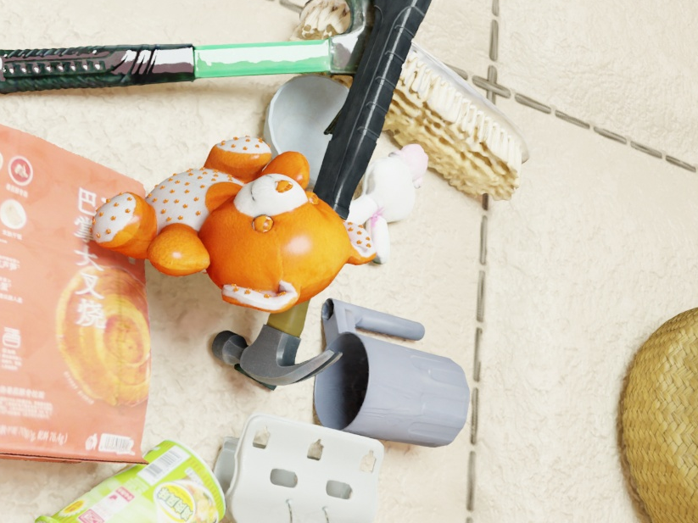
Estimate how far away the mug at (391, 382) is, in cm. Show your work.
Endpoints: (313, 387), (469, 387)
Real size ≈ 13.4 cm
Size in the image = 469 − 313 = 156 px
Focal length ≈ 780 px
Distance = focal length × real size / size in the image = 780 × 13.4 / 156 = 67.0 cm
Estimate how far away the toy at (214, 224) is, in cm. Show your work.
Endpoints: (108, 250), (299, 154)
Real size ≈ 15.2 cm
Size in the image = √((299 − 108)² + (250 − 154)²) = 214 px
Distance = focal length × real size / size in the image = 780 × 15.2 / 214 = 55.4 cm
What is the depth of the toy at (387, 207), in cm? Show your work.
Endpoints: (426, 153), (374, 262)
Real size ≈ 11.2 cm
Size in the image = √((426 − 374)² + (262 − 153)²) = 121 px
Distance = focal length × real size / size in the image = 780 × 11.2 / 121 = 72.2 cm
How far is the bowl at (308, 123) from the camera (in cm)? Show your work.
Endpoints: (345, 86), (310, 185)
Real size ≈ 9.6 cm
Size in the image = √((345 − 310)² + (185 − 86)²) = 105 px
Distance = focal length × real size / size in the image = 780 × 9.6 / 105 = 71.3 cm
